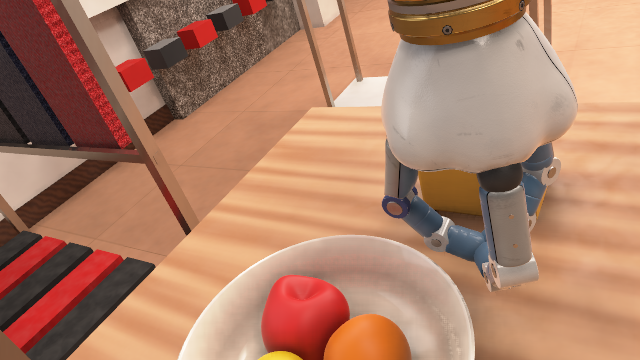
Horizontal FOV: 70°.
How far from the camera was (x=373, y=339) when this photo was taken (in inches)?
9.56

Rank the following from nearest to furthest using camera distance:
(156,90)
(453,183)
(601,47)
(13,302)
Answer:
(453,183) → (13,302) → (601,47) → (156,90)

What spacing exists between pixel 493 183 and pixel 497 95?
0.038 metres

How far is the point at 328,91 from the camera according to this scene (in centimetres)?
239.7

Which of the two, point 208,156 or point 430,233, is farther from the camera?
point 208,156

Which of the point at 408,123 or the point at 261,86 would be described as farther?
the point at 261,86

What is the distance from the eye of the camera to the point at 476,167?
0.642 feet

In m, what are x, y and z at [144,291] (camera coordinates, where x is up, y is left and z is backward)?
(-0.100, 0.158, -0.413)

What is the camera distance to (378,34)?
3.441 m

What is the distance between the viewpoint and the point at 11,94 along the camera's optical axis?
1.376 m

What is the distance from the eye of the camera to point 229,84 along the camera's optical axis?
3.450 metres

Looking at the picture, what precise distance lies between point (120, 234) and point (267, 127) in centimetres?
97.4

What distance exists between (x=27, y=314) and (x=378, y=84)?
1.947 meters

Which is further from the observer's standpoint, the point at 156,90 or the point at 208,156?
the point at 156,90

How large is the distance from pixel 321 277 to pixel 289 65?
10.617 ft

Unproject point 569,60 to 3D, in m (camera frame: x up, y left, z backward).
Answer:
(0.594, -1.240, -2.287)

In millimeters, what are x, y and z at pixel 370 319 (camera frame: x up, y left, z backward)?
(-77, -28, -253)

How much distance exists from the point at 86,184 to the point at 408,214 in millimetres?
2766

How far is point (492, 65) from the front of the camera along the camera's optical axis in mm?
183

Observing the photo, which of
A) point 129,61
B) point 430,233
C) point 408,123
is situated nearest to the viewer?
point 408,123

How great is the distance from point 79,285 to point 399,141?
160.3 centimetres

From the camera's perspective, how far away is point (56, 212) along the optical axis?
248.6 centimetres

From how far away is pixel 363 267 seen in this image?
1.052 ft
